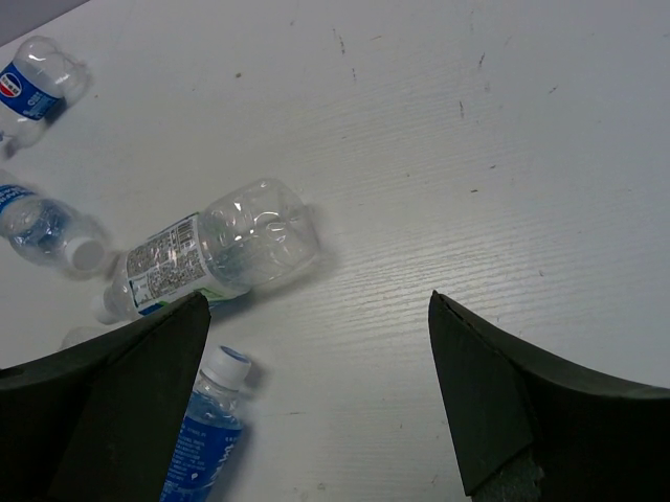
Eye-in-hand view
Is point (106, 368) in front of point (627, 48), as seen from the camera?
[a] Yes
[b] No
[a]
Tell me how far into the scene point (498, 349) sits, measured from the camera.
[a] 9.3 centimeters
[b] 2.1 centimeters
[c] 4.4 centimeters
[a]
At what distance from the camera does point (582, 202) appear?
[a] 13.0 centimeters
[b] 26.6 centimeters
[b]
